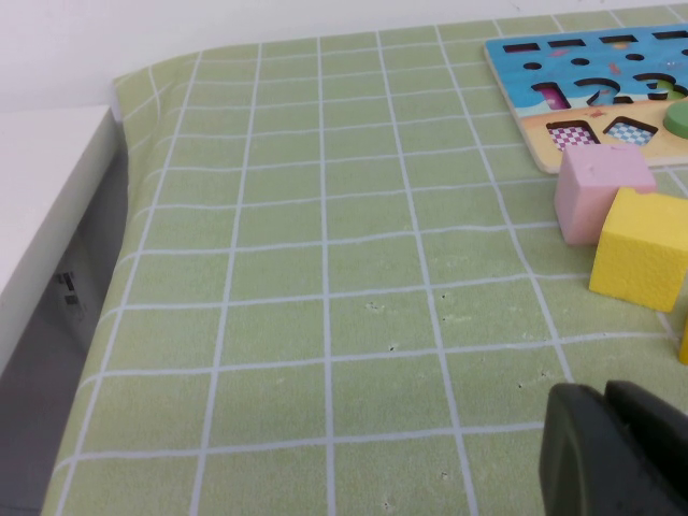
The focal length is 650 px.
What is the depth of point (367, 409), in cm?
28.9
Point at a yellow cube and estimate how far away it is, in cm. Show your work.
Location: (641, 258)
Edges: (631, 301), (658, 193)
Size in the image = √((658 - 631)² + (301 - 193)²) = 111 px
True size ≈ 5.5 cm
Distance from the camera = focal length × true size / size in the image = 650 × 5.5 / 111 = 32.2 cm
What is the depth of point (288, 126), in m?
0.500
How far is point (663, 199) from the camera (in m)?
0.326
